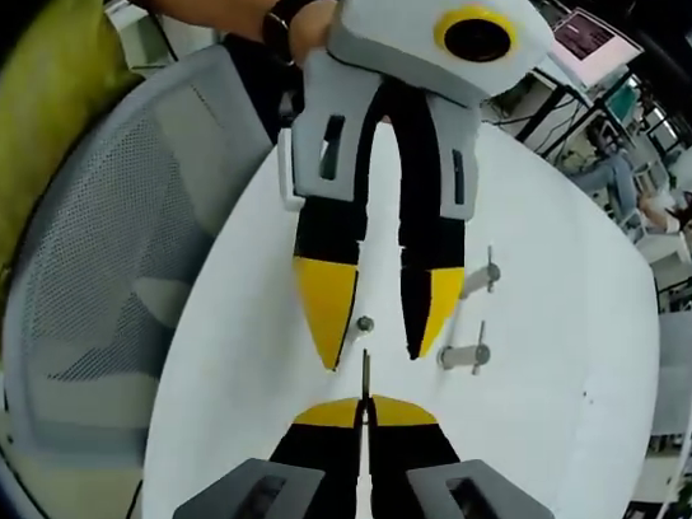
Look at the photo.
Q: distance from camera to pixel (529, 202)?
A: 38.4 centimeters.
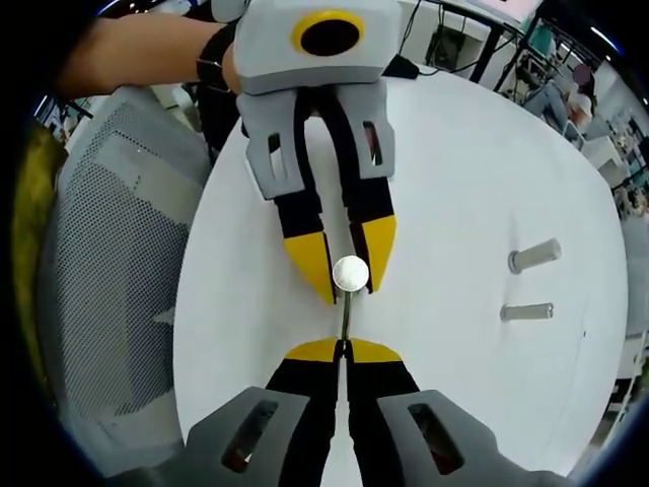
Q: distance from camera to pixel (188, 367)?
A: 14.7 centimeters.
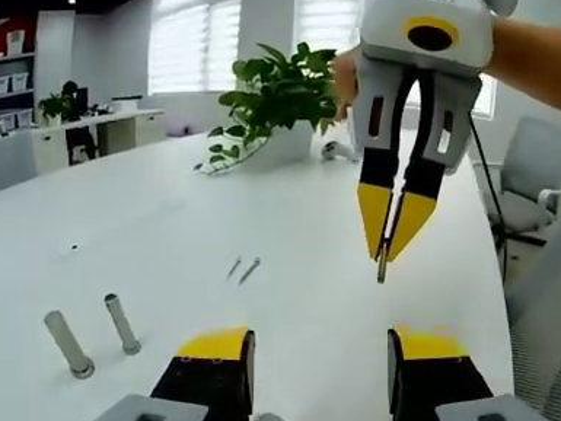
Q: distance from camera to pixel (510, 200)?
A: 140.0 centimeters.
